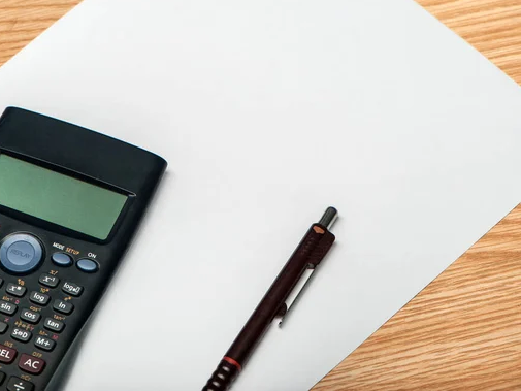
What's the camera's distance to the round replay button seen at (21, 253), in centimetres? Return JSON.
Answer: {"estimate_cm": 53.0}
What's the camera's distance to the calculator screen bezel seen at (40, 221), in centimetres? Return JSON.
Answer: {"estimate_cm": 54.0}
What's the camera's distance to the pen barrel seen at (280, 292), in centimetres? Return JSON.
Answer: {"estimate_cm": 53.5}
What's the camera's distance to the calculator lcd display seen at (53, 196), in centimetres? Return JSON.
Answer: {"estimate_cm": 54.5}
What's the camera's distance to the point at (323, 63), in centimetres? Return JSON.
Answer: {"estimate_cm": 60.3}
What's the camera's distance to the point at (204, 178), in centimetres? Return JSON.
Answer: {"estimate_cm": 57.3}
